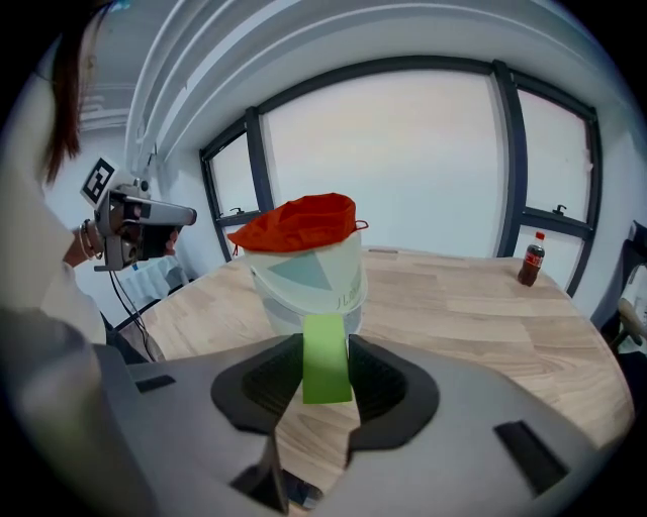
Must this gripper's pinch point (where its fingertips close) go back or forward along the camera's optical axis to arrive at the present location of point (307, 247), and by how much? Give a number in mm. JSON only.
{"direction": "forward", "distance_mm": 40}

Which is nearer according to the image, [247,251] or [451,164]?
[247,251]

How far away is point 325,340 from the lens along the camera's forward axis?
0.366 ft

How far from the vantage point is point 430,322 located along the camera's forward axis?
256 millimetres

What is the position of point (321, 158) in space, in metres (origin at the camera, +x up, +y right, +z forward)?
(0.674, -0.024, 0.899)

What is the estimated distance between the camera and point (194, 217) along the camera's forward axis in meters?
0.18

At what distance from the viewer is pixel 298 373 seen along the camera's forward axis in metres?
0.09

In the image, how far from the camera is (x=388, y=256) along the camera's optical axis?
0.56 metres

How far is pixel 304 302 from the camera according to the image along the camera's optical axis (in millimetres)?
175

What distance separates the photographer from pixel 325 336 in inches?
4.46

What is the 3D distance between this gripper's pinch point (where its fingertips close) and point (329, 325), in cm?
1.5

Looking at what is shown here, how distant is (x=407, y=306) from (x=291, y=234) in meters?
0.30

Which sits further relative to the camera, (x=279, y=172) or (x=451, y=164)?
(x=279, y=172)

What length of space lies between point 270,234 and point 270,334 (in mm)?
227

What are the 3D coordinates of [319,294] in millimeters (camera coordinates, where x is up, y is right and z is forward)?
(-40, -7, 176)

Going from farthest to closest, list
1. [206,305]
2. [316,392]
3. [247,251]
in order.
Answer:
[206,305]
[247,251]
[316,392]

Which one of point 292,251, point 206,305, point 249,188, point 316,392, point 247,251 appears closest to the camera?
point 316,392

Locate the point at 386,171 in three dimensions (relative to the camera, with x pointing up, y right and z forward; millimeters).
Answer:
(515, 352, 777)

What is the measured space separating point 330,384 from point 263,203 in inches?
51.08

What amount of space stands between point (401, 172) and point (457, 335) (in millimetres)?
850

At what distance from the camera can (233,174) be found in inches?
49.04

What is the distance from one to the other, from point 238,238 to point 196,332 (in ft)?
1.01

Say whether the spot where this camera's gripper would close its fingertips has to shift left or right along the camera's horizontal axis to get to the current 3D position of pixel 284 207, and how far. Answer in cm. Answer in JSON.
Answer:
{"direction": "left", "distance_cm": 6.8}

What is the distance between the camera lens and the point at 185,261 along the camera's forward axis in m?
2.02

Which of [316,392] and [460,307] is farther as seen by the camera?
[460,307]

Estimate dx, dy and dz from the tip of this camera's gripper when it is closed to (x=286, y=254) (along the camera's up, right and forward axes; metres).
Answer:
(0.058, -0.032, 0.045)

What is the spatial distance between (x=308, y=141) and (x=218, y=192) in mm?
1228
